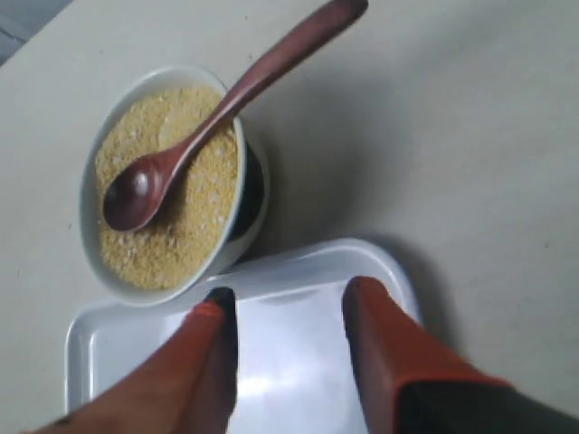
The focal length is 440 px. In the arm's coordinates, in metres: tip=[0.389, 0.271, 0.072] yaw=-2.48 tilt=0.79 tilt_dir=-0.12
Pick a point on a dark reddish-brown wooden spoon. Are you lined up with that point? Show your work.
Dark reddish-brown wooden spoon: at (136, 194)
Going straight down, the gripper lands at: (408, 307)
Offset right in the image ≈ -0.131 m
Offset up in the image ≈ 0.054 m
Image right, in the arm's axes = (cos(yaw), sin(yaw)) = (cos(-2.48), sin(-2.48)) = (-0.789, -0.614)
Image up, in the arm's axes = (-sin(yaw), cos(yaw)) = (0.614, -0.789)
Move = offset right × image right + offset up × image up = -0.131 × (-0.789, -0.614) + 0.054 × (0.614, -0.789) = (0.137, 0.038) m
Target = tip + move = (0.389, 0.271) + (0.137, 0.038) = (0.526, 0.309) m
Length of the move = √(0.137² + 0.038²) = 0.142 m
Lined up (within 0.02 m)? 0.142 ≥ 0.02, so no
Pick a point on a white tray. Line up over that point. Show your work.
White tray: at (296, 388)
Going straight down, the gripper lands at: (408, 307)
Offset right in the image ≈ -0.058 m
Offset up in the image ≈ -0.041 m
Image right, in the arm's axes = (cos(yaw), sin(yaw)) = (cos(-2.48), sin(-2.48)) = (-0.789, -0.614)
Image up, in the arm's axes = (-sin(yaw), cos(yaw)) = (0.614, -0.789)
Move = offset right × image right + offset up × image up = -0.058 × (-0.789, -0.614) + (-0.041) × (0.614, -0.789) = (0.021, 0.068) m
Target = tip + move = (0.389, 0.271) + (0.021, 0.068) = (0.410, 0.339) m
Length of the move = √(0.021² + 0.068²) = 0.071 m
Already lined up (within 0.02 m)? 0.071 ≥ 0.02, so no
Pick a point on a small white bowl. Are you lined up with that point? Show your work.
Small white bowl: at (246, 217)
Going straight down, the gripper lands at: (408, 307)
Offset right in the image ≈ -0.063 m
Offset up in the image ≈ 0.039 m
Image right, in the arm's axes = (cos(yaw), sin(yaw)) = (cos(-2.48), sin(-2.48)) = (-0.789, -0.614)
Image up, in the arm's axes = (-sin(yaw), cos(yaw)) = (0.614, -0.789)
Move = offset right × image right + offset up × image up = -0.063 × (-0.789, -0.614) + 0.039 × (0.614, -0.789) = (0.074, 0.008) m
Target = tip + move = (0.389, 0.271) + (0.074, 0.008) = (0.463, 0.279) m
Length of the move = √(0.074² + 0.008²) = 0.074 m
Lined up (within 0.02 m)? 0.074 ≥ 0.02, so no
